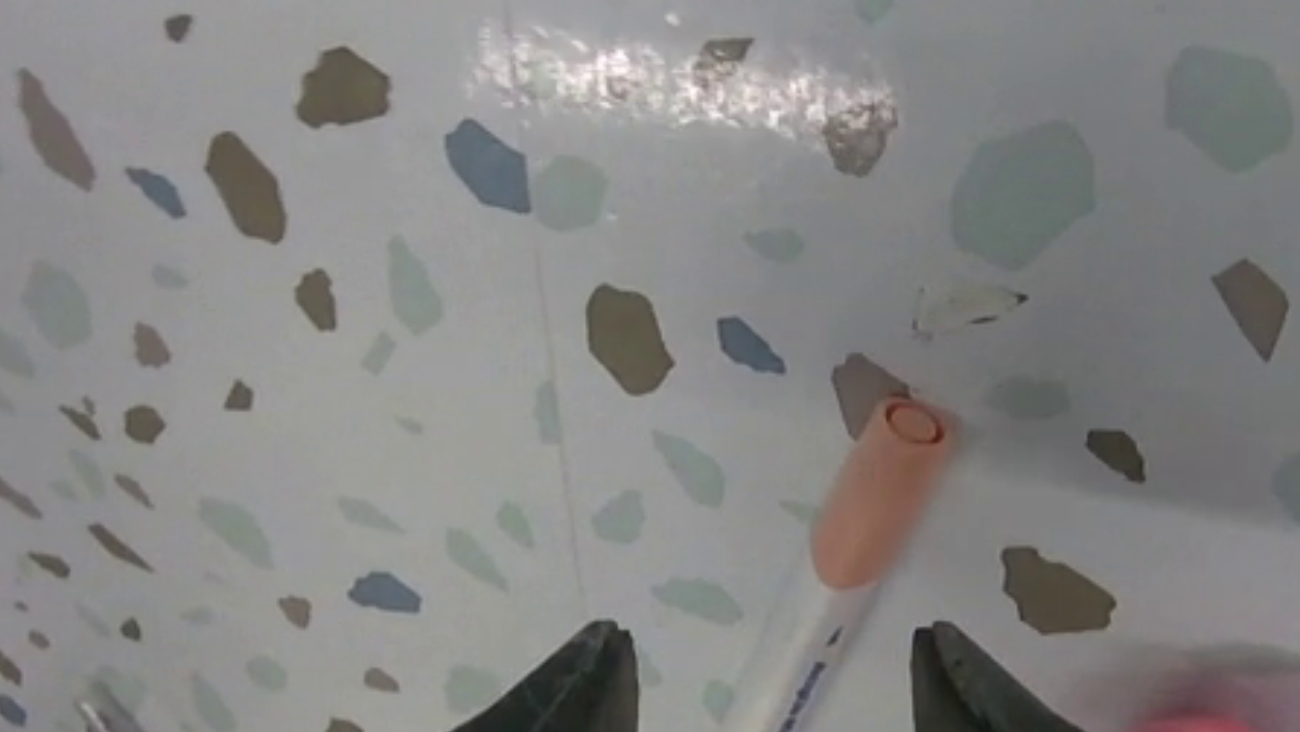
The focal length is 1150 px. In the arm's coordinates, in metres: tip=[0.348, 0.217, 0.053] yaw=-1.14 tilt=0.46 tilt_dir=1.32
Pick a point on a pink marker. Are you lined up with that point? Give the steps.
Pink marker: pixel (896, 459)
Spot straight below the gripper: (851, 501)
Error right in the picture ≈ 0.006 m
Error up in the picture ≈ 0.008 m
Picture right, in the arm's axes = (cos(yaw), sin(yaw)) = (cos(-1.14), sin(-1.14)) = (0.418, -0.909)
Picture up, in the arm's axes = (-sin(yaw), cos(yaw)) = (0.909, 0.418)
Move = error right * picture right + error up * picture up = 0.006 * (0.418, -0.909) + 0.008 * (0.909, 0.418) = (0.010, -0.002) m
Target = tip + move = (0.348, 0.217) + (0.010, -0.002) = (0.358, 0.215) m
Distance to move = sqrt(0.010^2 + (-0.002)^2) = 0.010 m
Lined up (within 0.02 m)? 0.010 < 0.02, so yes
